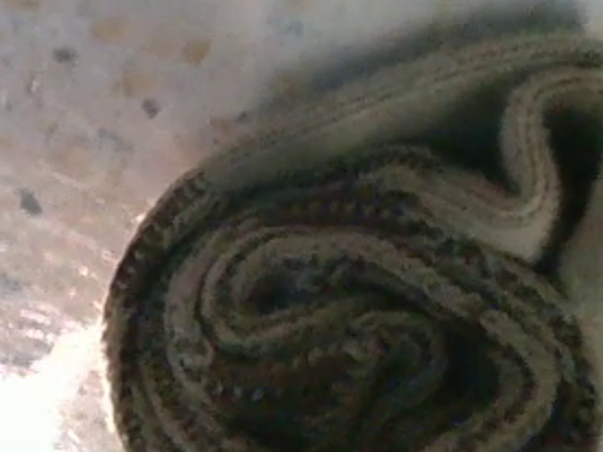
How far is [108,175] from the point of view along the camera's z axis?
0.079 metres

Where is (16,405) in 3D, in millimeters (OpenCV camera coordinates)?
(-39, 24, 120)

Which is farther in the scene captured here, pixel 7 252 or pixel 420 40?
pixel 7 252

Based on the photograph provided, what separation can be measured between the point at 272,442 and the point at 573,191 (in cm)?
3.3

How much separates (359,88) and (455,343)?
0.022 metres

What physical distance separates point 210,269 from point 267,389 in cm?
1.1

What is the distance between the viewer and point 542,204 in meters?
0.066

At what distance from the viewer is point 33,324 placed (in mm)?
102

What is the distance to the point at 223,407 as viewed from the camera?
0.235 ft

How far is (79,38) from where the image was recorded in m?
0.066

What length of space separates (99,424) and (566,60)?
89 millimetres

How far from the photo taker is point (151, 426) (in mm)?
72

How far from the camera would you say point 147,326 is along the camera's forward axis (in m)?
0.074

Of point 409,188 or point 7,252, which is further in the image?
point 7,252

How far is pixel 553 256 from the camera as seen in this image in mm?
71

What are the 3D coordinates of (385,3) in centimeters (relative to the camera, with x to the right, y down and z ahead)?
(0.6, -1.7, 6.2)

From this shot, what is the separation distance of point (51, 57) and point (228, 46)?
0.56 inches

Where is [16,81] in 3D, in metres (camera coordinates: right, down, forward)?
(-0.023, -0.012, 0.069)

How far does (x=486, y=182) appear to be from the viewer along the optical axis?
0.226ft
